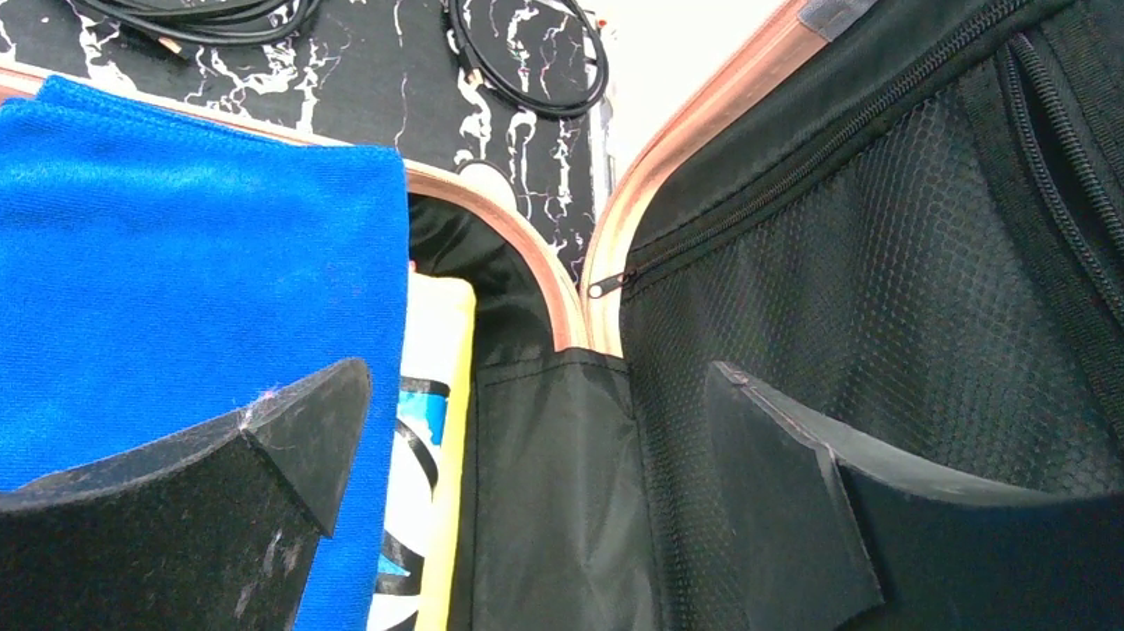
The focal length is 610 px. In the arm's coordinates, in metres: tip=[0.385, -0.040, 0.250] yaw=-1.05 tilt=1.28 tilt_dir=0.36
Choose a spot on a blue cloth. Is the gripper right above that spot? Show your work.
Blue cloth: pixel (190, 246)
Going straight down, the gripper lands at: (405, 438)
Offset right in the image ≈ -0.089 m
Offset up in the image ≈ 0.062 m
Image right, in the arm's axes = (cos(yaw), sin(yaw)) = (cos(-1.05), sin(-1.05)) = (0.498, -0.867)
Image up, in the arm's axes = (-sin(yaw), cos(yaw)) = (0.867, 0.498)
Move = offset right * image right + offset up * image up = -0.089 * (0.498, -0.867) + 0.062 * (0.867, 0.498) = (0.009, 0.108) m
Target = tip + move = (0.385, -0.040) + (0.009, 0.108) = (0.394, 0.068) m
Length of the move = sqrt(0.009^2 + 0.108^2) = 0.108 m
Lined up (within 0.02 m)? 0.108 >= 0.02, so no
